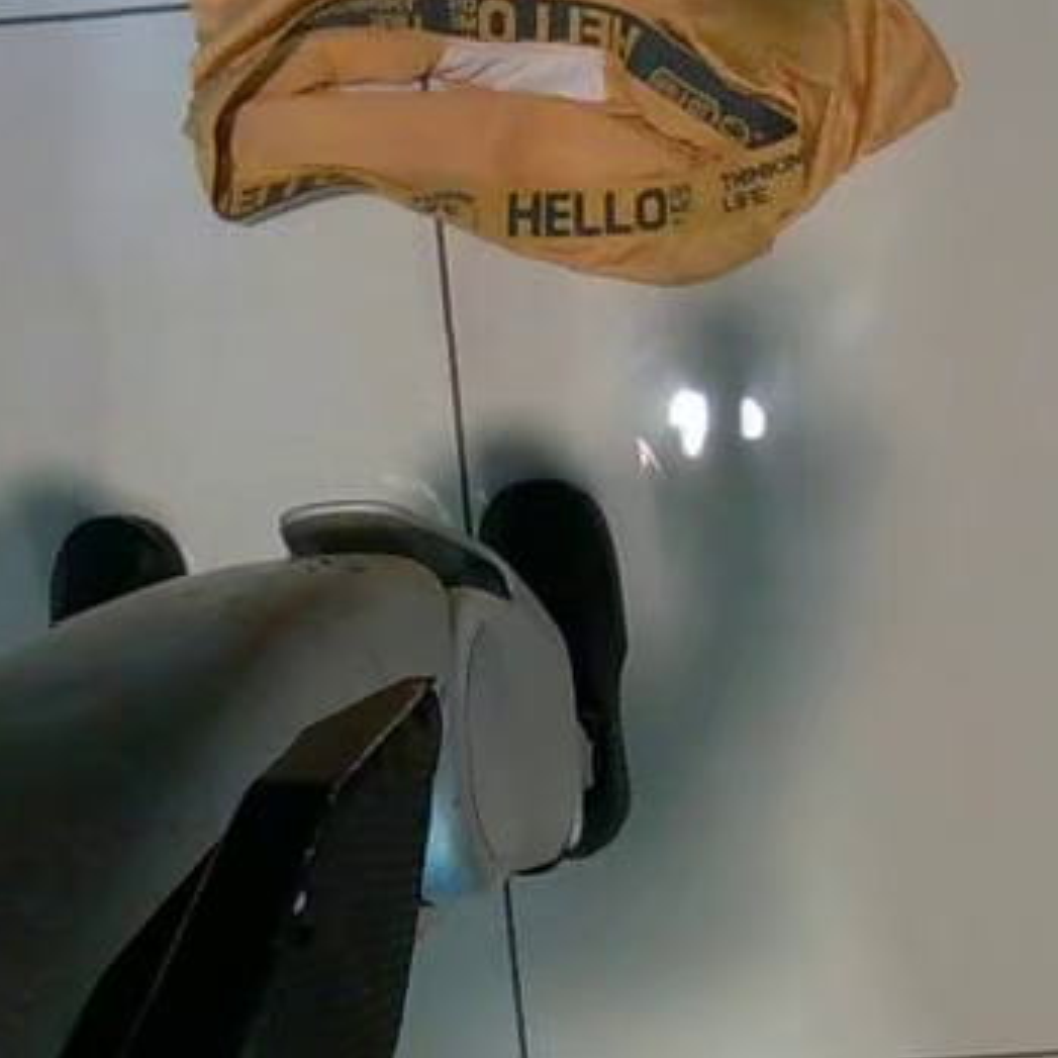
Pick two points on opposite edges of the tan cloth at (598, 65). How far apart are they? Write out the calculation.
Actual size ~ 35.1 cm
Edge pixels: (195, 4), (927, 115)
Size in the image = sqrt((927 - 195)**2 + (115 - 4)**2) = 740 px
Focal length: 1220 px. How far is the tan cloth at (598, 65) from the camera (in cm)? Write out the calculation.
Depth = focal length * actual size / size in the image = 1220 * 35.1 / 740 = 57.9 cm
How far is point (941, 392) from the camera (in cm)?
62.2
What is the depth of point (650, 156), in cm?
58.6
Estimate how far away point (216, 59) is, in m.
0.57
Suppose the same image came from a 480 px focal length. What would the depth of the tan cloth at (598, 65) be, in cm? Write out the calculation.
Depth = focal length * actual size / size in the image = 480 * 35.1 / 740 = 22.8 cm
